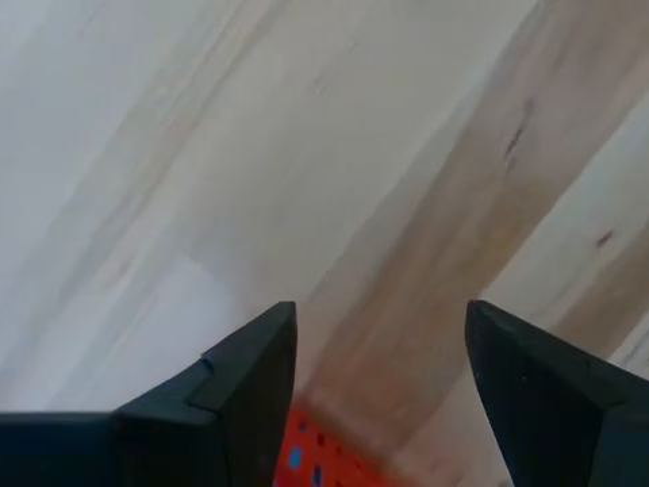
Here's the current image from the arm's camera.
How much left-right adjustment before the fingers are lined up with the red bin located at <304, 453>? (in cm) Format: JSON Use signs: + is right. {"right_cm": -2.3}
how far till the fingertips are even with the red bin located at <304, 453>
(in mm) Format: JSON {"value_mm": 6}
